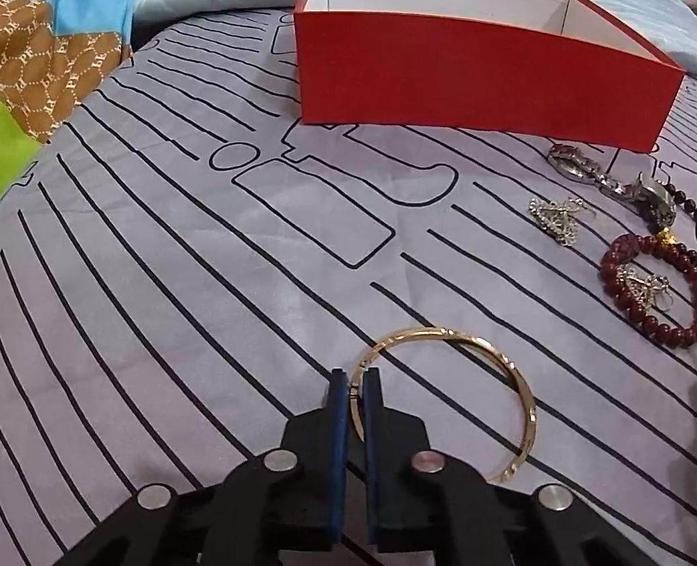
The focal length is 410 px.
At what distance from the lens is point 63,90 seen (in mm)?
300

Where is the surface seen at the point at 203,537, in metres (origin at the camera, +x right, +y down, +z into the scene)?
(-0.028, 0.049, 0.065)

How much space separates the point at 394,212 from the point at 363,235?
0.020 m

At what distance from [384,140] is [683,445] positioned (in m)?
0.200

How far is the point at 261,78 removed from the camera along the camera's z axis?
25.2 cm

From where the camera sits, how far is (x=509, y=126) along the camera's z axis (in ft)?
0.689

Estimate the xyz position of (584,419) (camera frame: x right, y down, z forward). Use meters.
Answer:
(0.081, 0.047, 0.120)

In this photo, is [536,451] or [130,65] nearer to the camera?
[536,451]

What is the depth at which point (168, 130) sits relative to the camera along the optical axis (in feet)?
0.705

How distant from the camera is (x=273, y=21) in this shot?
33.1 cm

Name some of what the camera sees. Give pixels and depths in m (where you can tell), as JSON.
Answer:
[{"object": "red box", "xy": [482, 74], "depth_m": 0.184}, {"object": "thin gold bangle", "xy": [518, 381]}]

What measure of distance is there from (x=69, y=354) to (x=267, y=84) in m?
0.204

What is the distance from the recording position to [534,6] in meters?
0.286

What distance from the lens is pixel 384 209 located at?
0.576 feet

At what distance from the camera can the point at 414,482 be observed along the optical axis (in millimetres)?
75

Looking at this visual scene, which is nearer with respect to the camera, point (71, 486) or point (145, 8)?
point (71, 486)

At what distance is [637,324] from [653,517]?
0.080 metres

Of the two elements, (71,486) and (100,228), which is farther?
(100,228)
